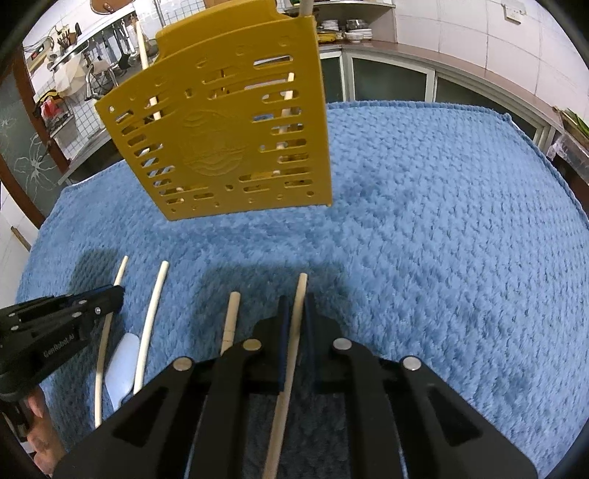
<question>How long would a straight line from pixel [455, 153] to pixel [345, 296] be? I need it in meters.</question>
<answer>I'd say 0.204m.</answer>
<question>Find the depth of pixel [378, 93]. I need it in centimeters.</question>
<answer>Roughly 93.6cm from the viewpoint.</answer>
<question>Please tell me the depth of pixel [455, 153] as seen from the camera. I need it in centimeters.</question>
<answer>The camera is 18.7cm from pixel [455, 153].</answer>
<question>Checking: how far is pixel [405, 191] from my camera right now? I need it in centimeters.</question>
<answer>About 16.4cm.</answer>
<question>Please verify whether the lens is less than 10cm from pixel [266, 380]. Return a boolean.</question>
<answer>true</answer>
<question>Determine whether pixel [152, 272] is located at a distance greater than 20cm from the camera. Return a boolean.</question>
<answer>false</answer>
